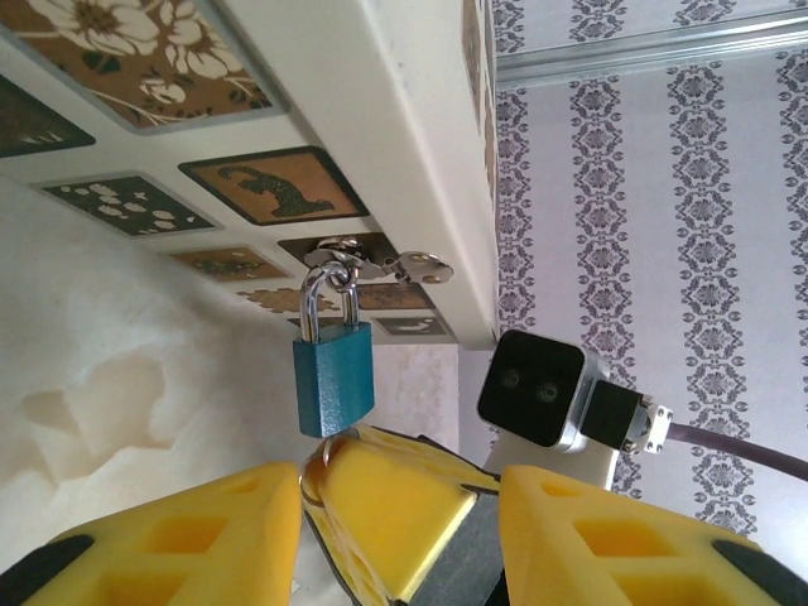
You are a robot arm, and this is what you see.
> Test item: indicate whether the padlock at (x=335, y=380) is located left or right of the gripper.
left
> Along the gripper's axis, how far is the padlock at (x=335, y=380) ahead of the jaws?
0.034 m
